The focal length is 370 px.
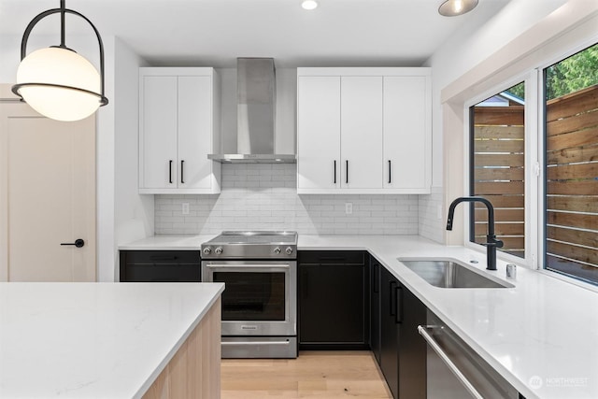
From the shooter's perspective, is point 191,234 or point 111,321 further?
point 191,234

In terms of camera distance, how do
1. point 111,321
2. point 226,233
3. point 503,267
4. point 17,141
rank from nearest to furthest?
1. point 111,321
2. point 503,267
3. point 17,141
4. point 226,233

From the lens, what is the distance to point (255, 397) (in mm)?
2395

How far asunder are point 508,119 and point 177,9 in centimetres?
226

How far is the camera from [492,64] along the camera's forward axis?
2.19 m

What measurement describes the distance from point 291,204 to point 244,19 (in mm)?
1704

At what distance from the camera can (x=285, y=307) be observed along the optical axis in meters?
2.95

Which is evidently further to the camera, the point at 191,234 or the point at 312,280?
the point at 191,234

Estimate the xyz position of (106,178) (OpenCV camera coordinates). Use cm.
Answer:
(-146, -16, 282)

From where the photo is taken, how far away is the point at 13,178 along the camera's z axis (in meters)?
2.82

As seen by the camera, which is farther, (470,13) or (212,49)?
(212,49)

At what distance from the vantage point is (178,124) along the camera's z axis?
10.7 ft

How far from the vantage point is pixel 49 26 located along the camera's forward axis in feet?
8.82

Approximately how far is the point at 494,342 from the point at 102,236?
2.73 meters

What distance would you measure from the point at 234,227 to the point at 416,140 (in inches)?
74.1

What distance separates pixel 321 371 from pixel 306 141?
72.9 inches

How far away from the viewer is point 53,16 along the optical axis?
2.52m

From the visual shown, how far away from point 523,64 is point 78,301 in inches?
93.3

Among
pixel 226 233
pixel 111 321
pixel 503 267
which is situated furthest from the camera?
pixel 226 233

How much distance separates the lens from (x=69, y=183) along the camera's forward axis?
2818 millimetres

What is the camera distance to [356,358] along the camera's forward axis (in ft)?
9.51

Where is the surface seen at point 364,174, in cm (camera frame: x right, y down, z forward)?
(58, -22, 327)

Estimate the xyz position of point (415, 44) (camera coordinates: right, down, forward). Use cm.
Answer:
(94, -126, 301)
